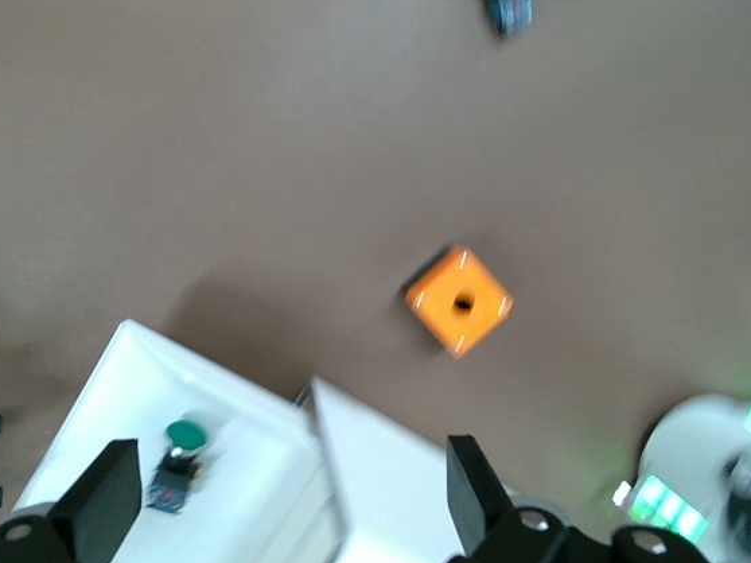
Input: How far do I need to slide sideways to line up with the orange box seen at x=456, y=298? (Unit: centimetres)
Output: right: 14.4
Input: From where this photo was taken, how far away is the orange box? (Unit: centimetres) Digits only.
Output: 52.4
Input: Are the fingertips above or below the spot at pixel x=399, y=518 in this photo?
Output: above
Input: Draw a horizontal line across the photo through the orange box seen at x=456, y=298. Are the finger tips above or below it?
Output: below
